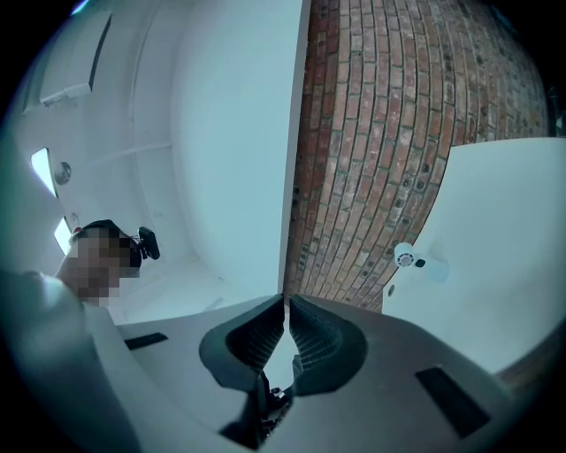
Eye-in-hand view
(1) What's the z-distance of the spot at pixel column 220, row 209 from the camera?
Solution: 990 millimetres.
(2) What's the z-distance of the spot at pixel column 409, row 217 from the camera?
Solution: 455 millimetres.
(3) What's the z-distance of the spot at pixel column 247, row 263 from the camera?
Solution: 1077 millimetres.
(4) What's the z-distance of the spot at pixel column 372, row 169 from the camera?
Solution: 480 millimetres.
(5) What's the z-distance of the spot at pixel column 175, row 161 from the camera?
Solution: 1233 millimetres.
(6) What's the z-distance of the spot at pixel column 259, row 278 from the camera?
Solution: 1067 millimetres.
